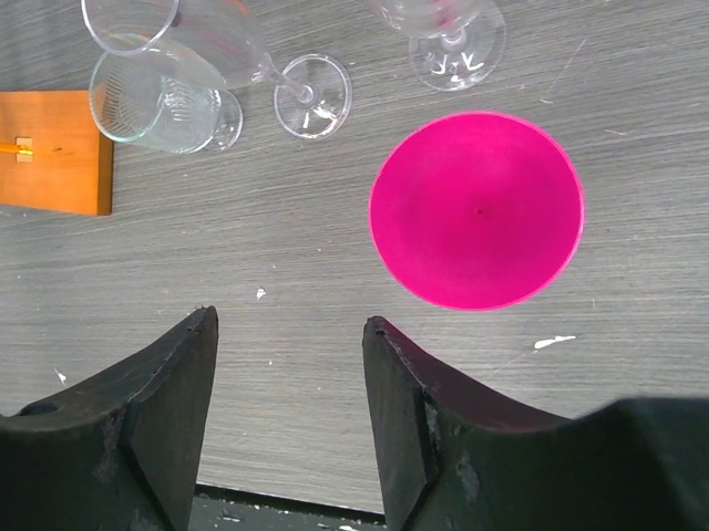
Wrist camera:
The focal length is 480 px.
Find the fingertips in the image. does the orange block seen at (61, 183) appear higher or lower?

Higher.

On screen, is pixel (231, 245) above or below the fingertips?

Above.

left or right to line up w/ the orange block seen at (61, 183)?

Left.

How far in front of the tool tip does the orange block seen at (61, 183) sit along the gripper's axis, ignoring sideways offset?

Approx. 0.289 meters.

